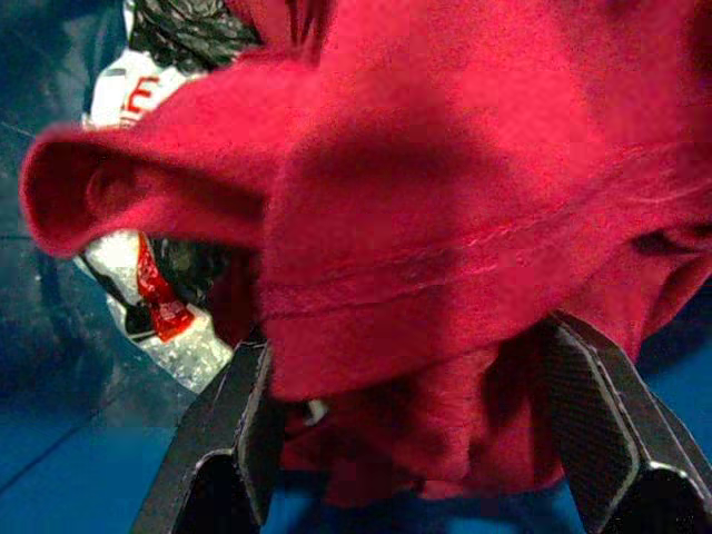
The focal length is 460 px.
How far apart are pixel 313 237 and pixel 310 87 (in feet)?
0.077

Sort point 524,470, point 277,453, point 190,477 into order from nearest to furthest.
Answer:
point 190,477 → point 277,453 → point 524,470

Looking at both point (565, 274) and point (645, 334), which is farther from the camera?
point (645, 334)

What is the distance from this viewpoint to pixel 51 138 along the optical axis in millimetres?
77

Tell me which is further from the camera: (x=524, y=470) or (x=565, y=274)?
(x=524, y=470)

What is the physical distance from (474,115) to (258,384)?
2.29 inches

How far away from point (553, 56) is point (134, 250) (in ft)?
0.579

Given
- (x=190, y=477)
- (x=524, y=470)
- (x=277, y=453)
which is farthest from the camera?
(x=524, y=470)

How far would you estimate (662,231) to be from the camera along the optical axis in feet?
0.326

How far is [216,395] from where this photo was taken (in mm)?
76

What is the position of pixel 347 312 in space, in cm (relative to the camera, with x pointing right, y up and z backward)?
(-0.2, -0.8, -7.6)

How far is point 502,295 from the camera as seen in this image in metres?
0.080

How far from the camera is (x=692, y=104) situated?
92mm

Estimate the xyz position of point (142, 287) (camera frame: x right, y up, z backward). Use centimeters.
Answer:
(-9.7, -1.0, -20.2)

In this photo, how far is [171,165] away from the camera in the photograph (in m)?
0.077

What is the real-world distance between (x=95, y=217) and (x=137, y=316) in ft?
0.457

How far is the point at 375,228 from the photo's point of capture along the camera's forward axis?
75 millimetres

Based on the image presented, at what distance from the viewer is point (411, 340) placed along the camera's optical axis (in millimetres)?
78

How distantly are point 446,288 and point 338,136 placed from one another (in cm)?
3.1

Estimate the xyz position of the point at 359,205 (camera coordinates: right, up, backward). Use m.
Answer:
(0.000, 0.010, -0.073)

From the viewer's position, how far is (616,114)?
3.50 inches

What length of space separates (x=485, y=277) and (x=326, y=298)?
0.028 metres

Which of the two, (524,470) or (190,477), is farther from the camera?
(524,470)
